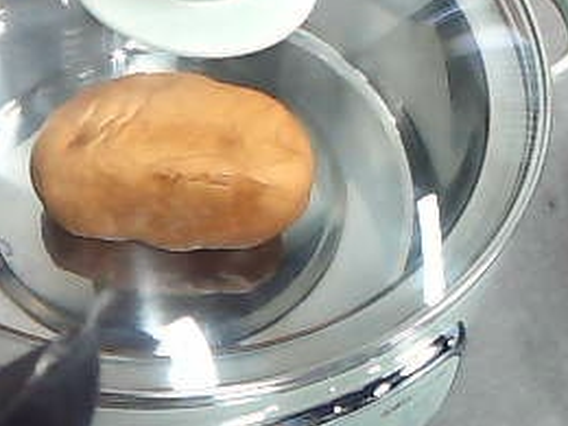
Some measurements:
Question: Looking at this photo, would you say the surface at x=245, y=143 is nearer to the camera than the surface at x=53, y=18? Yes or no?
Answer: yes

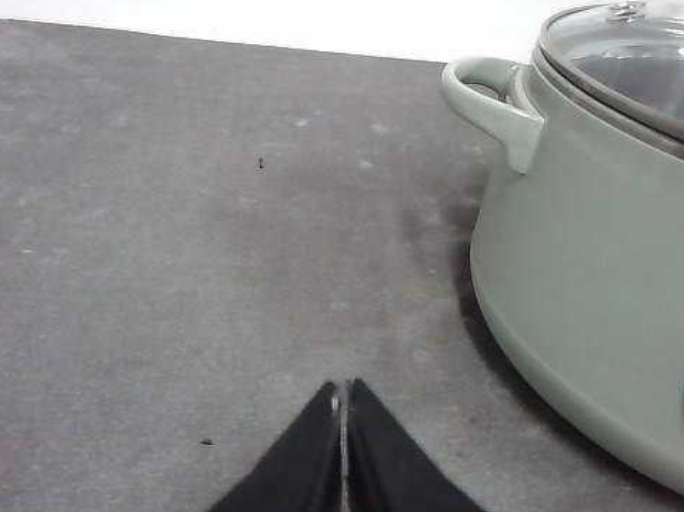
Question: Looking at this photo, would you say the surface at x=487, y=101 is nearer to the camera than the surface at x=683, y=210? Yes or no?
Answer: no

